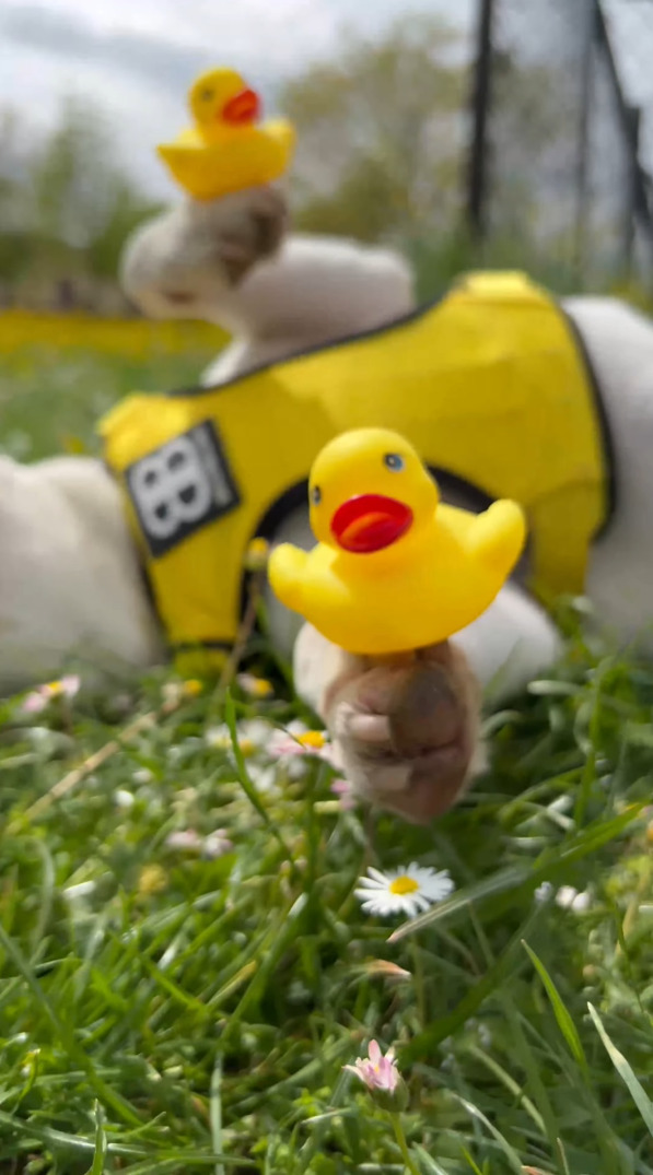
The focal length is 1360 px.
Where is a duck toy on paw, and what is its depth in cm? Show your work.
Position in the image: (391, 551)
Endpoints: (278, 547), (509, 575)
Span in pixels = sqrt((509 - 278)**2 + (575 - 547)**2) = 233 px
Physical span ~ 8.9 cm
Distance from the camera = focal length * physical span / span in pixels = 1360 * 8.9 / 233 = 51.9 cm
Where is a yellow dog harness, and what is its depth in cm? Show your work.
Position in the image: (397, 378)
Endpoints: (128, 502), (594, 389)
Span in pixels = sqrt((594 - 128)**2 + (502 - 389)**2) = 480 px
Physical span ~ 27.0 cm
Distance from the camera = focal length * physical span / span in pixels = 1360 * 27.0 / 480 = 76.5 cm
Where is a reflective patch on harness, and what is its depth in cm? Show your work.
Position in the image: (182, 488)
Endpoints: (146, 542), (217, 429)
Span in pixels = sqrt((217 - 146)**2 + (542 - 429)**2) = 133 px
Physical span ~ 7.7 cm
Distance from the camera = focal length * physical span / span in pixels = 1360 * 7.7 / 133 = 78.7 cm
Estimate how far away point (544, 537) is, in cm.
75.1
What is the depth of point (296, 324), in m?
0.867
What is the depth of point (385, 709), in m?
0.537
